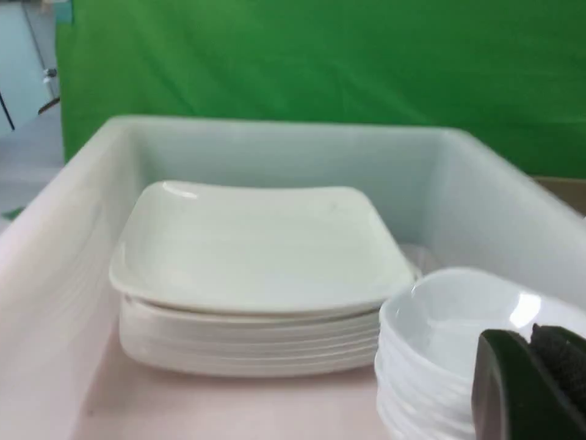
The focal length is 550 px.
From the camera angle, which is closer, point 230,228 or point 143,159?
point 230,228

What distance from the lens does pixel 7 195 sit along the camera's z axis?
2.558ft

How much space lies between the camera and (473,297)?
1.285ft

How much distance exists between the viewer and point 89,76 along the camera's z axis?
643 mm

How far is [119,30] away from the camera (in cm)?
62.4

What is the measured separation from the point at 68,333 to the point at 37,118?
2.914 ft

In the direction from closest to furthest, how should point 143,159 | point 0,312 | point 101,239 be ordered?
point 0,312
point 101,239
point 143,159

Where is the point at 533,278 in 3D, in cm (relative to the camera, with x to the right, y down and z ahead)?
(19.5, 4.8, 44.0)

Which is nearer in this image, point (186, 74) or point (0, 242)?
point (0, 242)

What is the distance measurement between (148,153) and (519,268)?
406 mm

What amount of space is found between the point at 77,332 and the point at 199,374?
0.095 metres

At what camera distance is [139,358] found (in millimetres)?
410

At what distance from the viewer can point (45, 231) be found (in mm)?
363

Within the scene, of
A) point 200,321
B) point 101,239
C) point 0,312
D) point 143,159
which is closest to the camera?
point 0,312

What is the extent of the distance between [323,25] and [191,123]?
0.183m

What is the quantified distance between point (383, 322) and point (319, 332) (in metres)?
0.069

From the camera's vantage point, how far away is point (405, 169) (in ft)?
2.111

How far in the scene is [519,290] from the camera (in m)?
0.384

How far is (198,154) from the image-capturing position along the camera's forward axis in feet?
2.063

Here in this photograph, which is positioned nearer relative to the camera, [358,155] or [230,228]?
[230,228]

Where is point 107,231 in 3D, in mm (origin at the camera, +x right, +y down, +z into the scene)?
(-161, 10, 486)

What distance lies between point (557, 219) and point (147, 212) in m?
0.368

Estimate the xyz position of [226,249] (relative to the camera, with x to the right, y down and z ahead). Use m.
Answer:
(-0.061, 0.028, 0.513)
